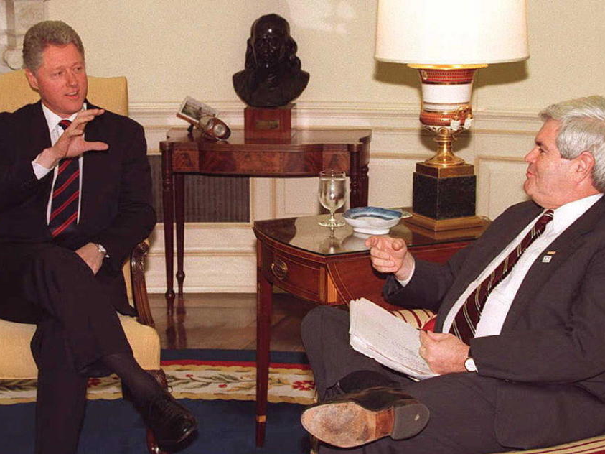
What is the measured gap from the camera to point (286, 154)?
4.01 m

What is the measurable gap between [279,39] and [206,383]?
5.51 ft

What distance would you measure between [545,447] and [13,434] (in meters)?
1.91

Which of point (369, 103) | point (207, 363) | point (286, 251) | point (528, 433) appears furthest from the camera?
point (369, 103)

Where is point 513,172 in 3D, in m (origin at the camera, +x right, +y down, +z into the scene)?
(1.02, -0.27, 4.28)

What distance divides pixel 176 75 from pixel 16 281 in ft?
6.88

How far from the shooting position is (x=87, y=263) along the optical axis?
276 centimetres

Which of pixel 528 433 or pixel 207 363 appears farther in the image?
pixel 207 363

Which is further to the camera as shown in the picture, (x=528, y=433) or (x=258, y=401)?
(x=258, y=401)

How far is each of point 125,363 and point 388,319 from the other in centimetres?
79

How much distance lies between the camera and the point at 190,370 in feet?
11.8

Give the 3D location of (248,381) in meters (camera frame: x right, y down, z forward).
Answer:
(-0.21, 0.61, 3.50)

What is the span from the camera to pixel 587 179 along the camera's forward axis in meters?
2.18

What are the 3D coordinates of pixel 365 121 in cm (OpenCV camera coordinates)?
(33, -54, 456)

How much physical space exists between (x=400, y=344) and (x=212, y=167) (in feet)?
6.71

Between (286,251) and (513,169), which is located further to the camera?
(513,169)

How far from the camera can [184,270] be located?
4.77m

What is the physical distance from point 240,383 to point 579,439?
1.71m

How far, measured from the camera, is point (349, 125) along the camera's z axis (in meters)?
4.57

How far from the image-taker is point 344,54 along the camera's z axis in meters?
4.52

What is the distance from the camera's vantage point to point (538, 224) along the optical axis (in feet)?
7.54

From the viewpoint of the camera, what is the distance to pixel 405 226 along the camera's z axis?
292cm

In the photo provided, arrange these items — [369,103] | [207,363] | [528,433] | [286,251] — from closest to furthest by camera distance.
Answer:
[528,433], [286,251], [207,363], [369,103]
